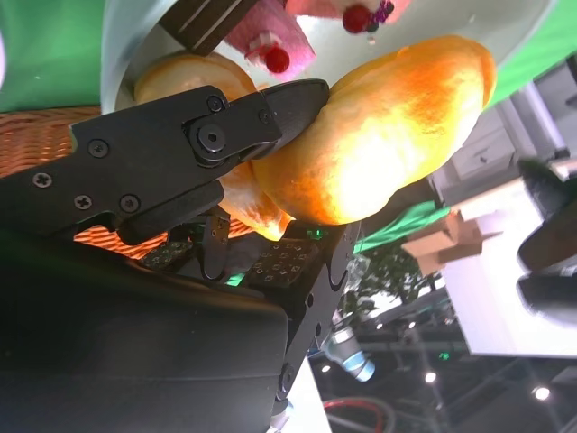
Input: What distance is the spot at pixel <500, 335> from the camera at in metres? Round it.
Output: 2.5 metres
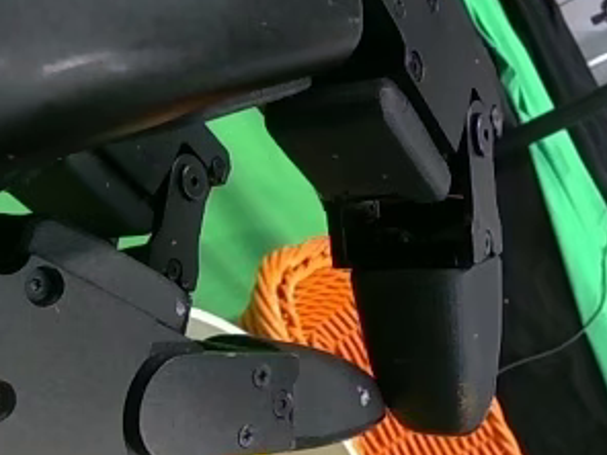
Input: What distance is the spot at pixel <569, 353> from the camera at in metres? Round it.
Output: 0.9 metres
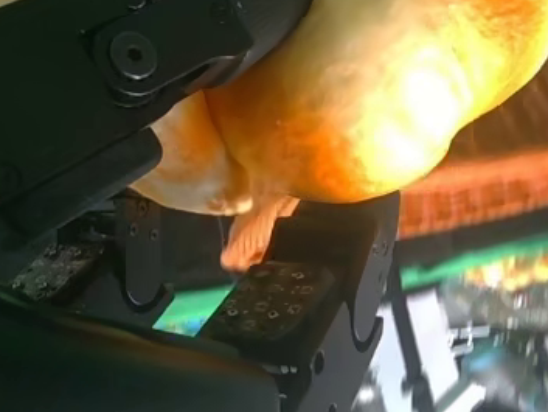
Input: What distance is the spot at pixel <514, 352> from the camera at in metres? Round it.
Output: 1.5 metres
